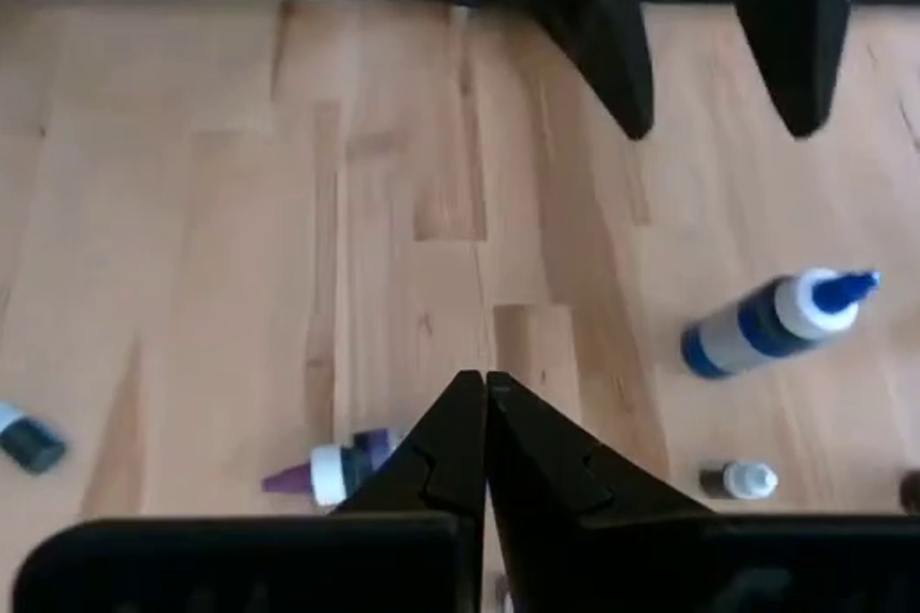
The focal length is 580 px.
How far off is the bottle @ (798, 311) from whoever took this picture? 24.0cm
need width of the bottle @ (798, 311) 3.4cm
